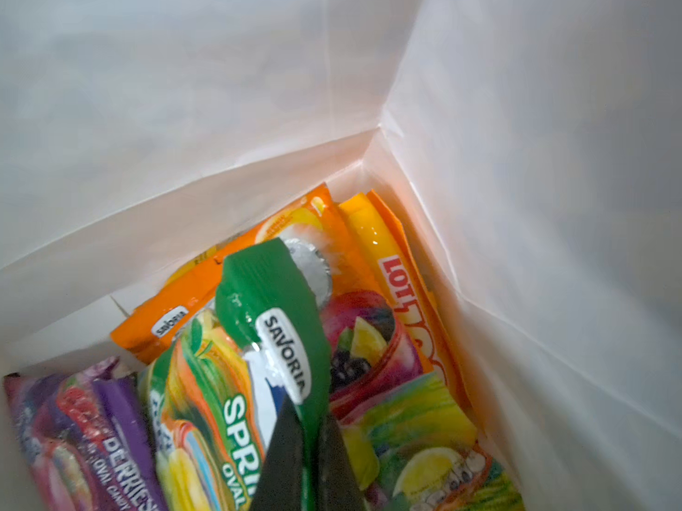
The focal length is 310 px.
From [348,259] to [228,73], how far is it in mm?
84

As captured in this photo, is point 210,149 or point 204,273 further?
point 204,273

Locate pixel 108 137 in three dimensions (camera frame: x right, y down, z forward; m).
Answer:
(-0.068, -0.033, 0.087)

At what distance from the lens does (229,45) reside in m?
0.077

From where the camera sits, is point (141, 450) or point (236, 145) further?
point (141, 450)

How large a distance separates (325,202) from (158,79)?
0.082 meters

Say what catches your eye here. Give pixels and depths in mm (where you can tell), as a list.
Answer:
- green packet [271,297]: 86 mm
- orange packet [213,278]
- purple packet [92,427]: 152 mm

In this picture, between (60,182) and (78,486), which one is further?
(78,486)

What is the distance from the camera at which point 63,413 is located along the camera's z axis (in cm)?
15.5

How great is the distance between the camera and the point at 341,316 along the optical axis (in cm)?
13.9

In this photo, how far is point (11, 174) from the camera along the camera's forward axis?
0.275ft

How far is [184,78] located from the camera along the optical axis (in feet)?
0.264

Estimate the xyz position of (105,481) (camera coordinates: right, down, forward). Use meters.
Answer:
(-0.117, 0.105, 0.150)

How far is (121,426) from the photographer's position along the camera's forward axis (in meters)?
0.152

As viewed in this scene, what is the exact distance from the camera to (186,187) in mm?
129

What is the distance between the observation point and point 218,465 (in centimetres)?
12.5

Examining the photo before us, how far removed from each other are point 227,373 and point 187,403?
1.18 inches

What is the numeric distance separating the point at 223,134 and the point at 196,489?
13.9 cm
